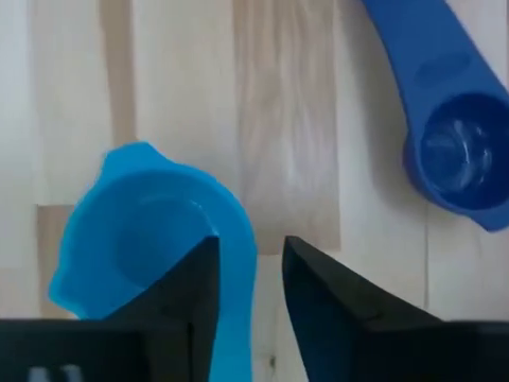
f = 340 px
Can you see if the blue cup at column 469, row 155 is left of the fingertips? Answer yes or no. no
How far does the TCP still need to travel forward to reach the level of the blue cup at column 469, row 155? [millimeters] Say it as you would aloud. fifty-six millimetres
